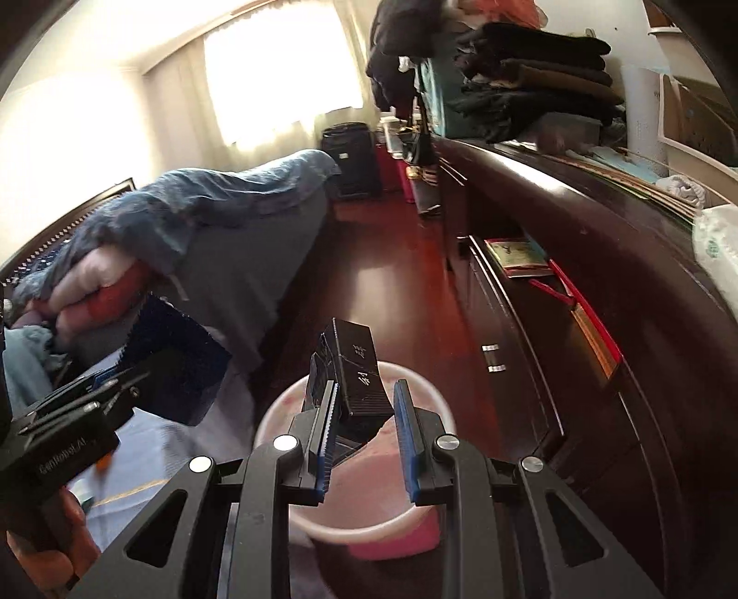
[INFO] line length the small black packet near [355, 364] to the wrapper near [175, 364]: 103 mm.
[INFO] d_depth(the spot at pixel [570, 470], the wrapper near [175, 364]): 102 mm.
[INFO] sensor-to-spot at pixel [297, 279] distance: 1496 mm.
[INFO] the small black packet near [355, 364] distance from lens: 129 mm.
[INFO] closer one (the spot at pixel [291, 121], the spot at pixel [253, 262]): The spot at pixel [253, 262].
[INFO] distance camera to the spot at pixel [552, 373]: 351 mm.
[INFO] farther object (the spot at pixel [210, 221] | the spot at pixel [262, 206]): The spot at pixel [262, 206].
